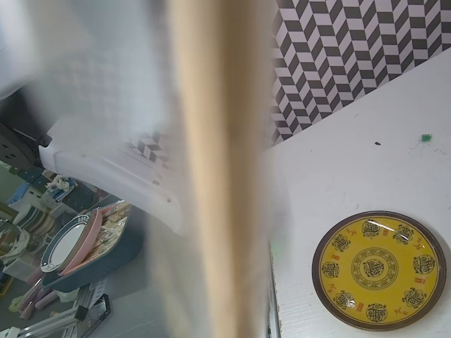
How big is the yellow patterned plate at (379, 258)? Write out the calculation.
Actual span ≈ 14.9 cm
Opposite edges: (379, 211), (379, 330)
Apparent span = 330 - 211 = 119 px
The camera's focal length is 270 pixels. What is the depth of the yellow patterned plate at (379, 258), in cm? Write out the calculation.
Distance from the camera = focal length × actual span / apparent span = 270 × 14.9 / 119 = 33.8 cm
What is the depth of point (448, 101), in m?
0.426
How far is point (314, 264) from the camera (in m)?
0.386
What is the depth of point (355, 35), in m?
0.484
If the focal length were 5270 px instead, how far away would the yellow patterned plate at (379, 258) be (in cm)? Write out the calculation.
Distance from the camera = focal length × actual span / apparent span = 5270 × 14.9 / 119 = 659.9 cm
